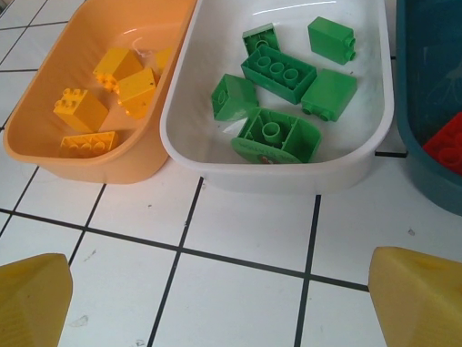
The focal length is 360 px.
Operator: Along the direction of approach, how far does the orange tub at column 133, row 164 lie ahead of the tips? (Unit: centimeters) Reply in plain English.
Robot: The along-axis distance from the fingertips to the orange tub at column 133, row 164 works out to 19.0 centimeters.
Operator: Break down the path from the hand to the teal tub at column 437, row 25 into its three gripper-frame parts. (Unit: centimeters) Reply in plain English.
Robot: The three-part move needed to put the fingertips on the teal tub at column 437, row 25 is 19.9 centimeters right, 2.1 centimeters up and 25.9 centimeters forward.
Operator: fingertips—the white tub at column 283, row 176 distance? (Unit: centimeters) Reply in plain English.
Robot: Distance from the fingertips to the white tub at column 283, row 176: 14.5 centimeters.
Operator: Measure the sideways offset of the orange tub at column 133, row 164 from the jaws. (Unit: centimeters) Reply in plain English.
Robot: Laterally, the orange tub at column 133, row 164 lies away from the gripper tips by 6.7 centimeters left.
